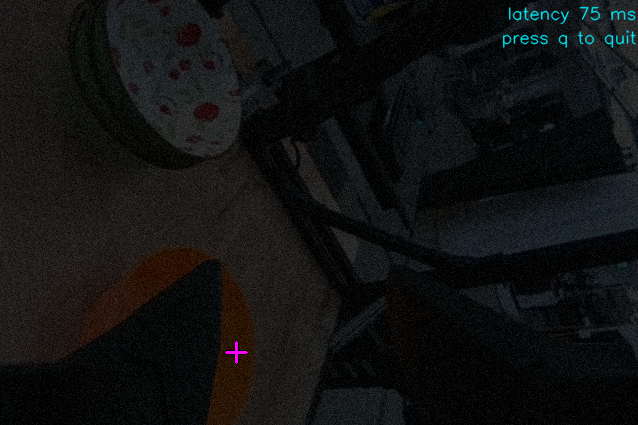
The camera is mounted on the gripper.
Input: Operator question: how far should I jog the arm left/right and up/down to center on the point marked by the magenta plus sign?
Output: left by 3.6 cm, down by 14.6 cm
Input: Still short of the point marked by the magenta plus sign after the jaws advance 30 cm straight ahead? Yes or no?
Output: no
